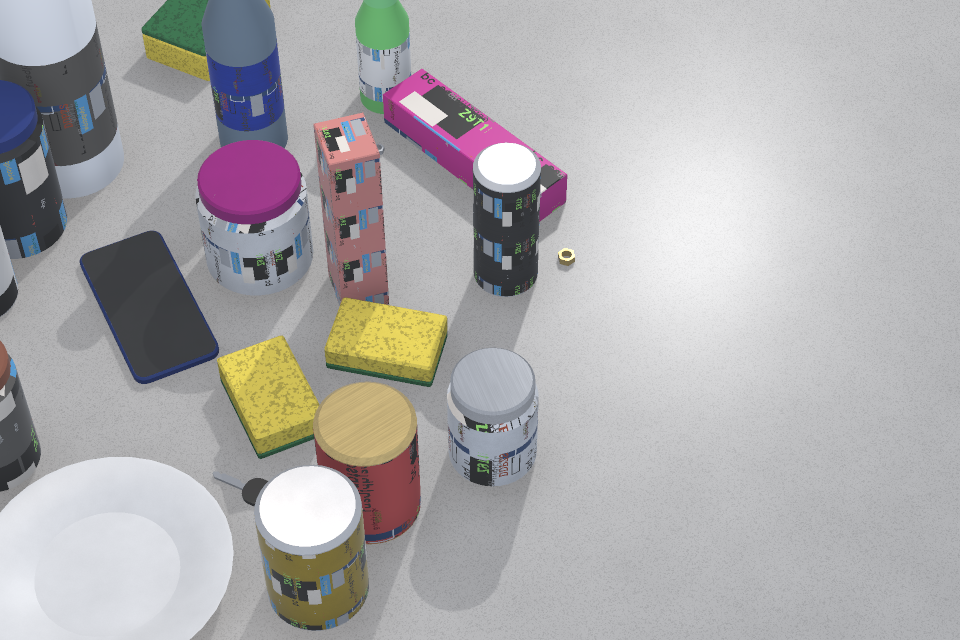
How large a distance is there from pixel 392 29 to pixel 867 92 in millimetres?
435

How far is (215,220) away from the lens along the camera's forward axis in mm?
1509

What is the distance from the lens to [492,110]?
1.705 m

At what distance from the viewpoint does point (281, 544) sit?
1.290m

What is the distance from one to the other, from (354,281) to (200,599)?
296mm

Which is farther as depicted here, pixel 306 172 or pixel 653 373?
pixel 306 172

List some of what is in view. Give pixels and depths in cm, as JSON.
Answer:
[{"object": "key", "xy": [246, 488], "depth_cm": 144.6}, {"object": "jar", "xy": [492, 417], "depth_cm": 137.9}]

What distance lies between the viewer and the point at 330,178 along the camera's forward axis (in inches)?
56.27

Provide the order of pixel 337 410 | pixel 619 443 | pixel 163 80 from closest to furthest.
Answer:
1. pixel 337 410
2. pixel 619 443
3. pixel 163 80

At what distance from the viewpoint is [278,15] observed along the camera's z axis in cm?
178.5

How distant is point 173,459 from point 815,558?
0.492 metres

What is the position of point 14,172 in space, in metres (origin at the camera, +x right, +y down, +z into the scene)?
(-0.370, -0.117, 1.515)

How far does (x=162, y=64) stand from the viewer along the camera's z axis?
68.67 inches

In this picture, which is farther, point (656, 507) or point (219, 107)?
point (219, 107)

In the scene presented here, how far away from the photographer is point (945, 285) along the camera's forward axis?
1575mm

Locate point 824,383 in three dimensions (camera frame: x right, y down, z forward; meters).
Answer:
(0.273, 0.050, 1.511)

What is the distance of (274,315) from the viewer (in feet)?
5.108

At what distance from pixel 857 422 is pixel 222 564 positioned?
1.645 feet
